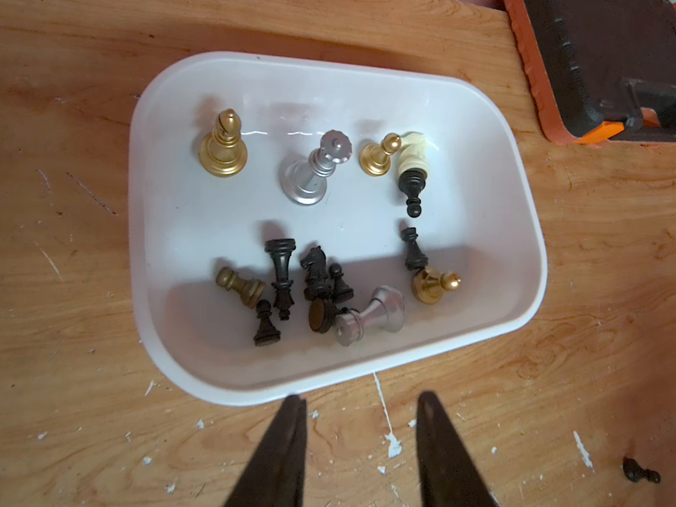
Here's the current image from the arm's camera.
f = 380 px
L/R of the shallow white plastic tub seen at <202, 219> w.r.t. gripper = left
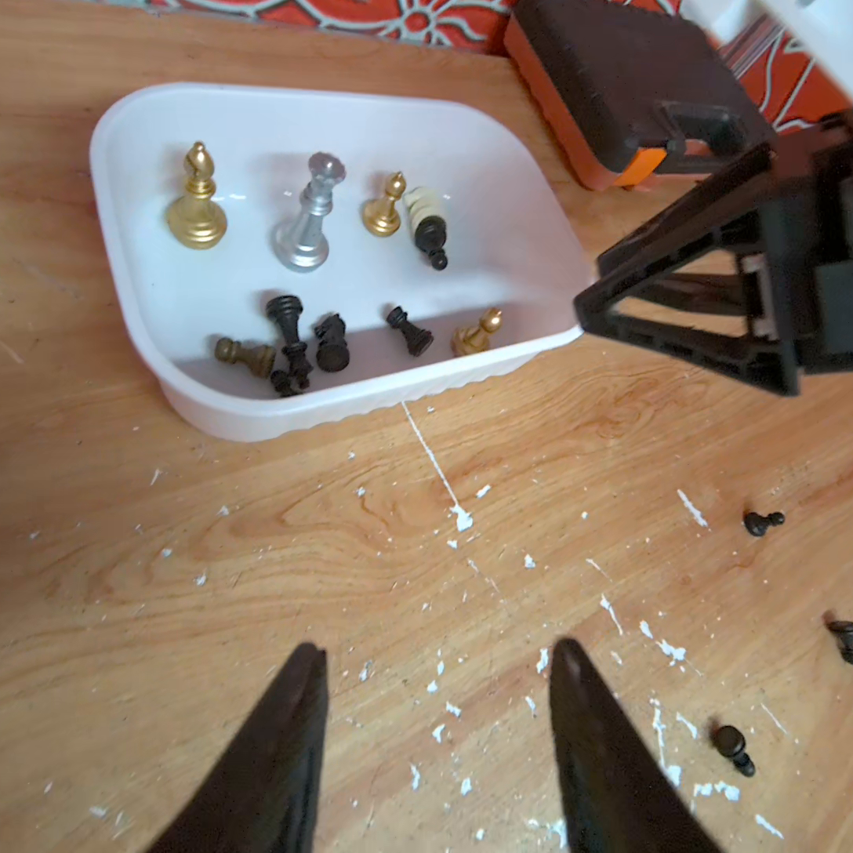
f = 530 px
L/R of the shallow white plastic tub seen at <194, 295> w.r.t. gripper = left
